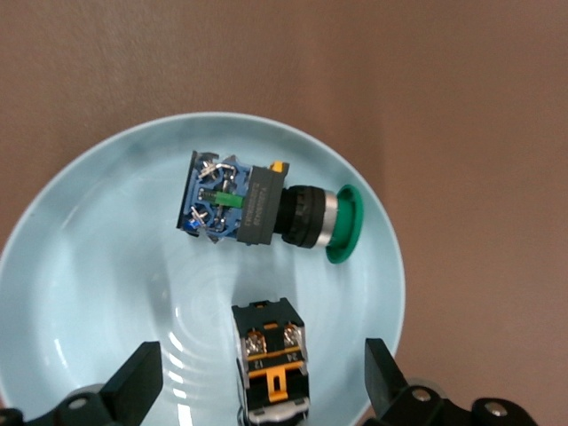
the light blue plate at pixel (101, 277) horizontal offset from tool tip (mm): left: 75
hand-cam up/down offset from the gripper's centerline to the light blue plate at pixel (101, 277) (mm): up: 35
